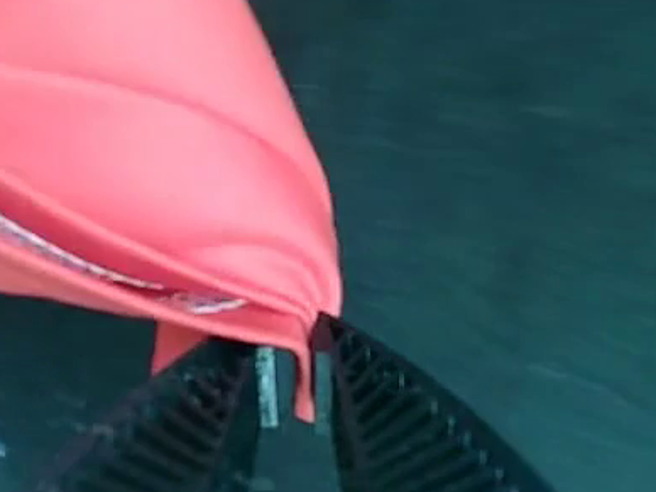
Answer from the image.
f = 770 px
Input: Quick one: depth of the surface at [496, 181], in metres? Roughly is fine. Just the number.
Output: 0.19
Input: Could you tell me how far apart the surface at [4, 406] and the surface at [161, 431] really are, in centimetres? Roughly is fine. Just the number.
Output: 13
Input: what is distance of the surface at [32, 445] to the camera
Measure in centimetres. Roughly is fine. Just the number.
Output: 21
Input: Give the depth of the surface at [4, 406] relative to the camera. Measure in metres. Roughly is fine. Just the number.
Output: 0.21
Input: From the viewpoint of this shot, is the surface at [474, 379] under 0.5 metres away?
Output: yes
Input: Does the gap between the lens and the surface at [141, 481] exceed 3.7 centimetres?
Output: yes
